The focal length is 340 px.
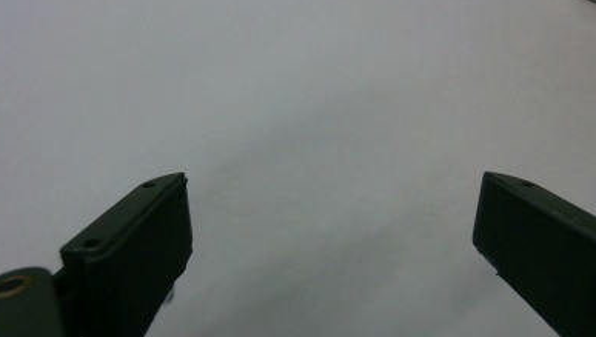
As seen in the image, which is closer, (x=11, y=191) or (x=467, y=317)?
(x=467, y=317)

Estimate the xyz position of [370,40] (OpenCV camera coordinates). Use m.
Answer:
(0.041, -0.072, 0.186)

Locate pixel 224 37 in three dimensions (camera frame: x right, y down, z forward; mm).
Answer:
(-43, -77, 197)

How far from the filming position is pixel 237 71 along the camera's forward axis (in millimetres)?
183

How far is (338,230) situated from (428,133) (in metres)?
0.064

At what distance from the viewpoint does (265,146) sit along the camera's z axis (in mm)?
158

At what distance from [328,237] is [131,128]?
114mm

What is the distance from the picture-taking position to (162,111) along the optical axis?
0.174m

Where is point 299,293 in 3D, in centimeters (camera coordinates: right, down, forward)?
(0.1, 4.7, 12.6)

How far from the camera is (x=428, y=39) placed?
182mm

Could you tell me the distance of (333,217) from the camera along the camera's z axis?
139 mm

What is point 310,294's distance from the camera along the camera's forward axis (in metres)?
0.125

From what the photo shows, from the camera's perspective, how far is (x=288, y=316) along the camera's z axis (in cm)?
12.2

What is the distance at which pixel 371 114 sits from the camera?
0.162 metres

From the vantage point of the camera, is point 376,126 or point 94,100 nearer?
point 376,126

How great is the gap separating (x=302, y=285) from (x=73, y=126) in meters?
0.144

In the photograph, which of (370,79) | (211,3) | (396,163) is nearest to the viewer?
(396,163)

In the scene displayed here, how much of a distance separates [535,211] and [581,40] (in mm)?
161

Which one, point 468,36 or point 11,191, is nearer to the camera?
point 11,191

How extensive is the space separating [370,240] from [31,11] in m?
0.265

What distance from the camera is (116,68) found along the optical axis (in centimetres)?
19.3

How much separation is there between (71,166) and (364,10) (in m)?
0.180

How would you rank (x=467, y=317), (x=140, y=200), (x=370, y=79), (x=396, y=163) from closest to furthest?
(x=140, y=200)
(x=467, y=317)
(x=396, y=163)
(x=370, y=79)
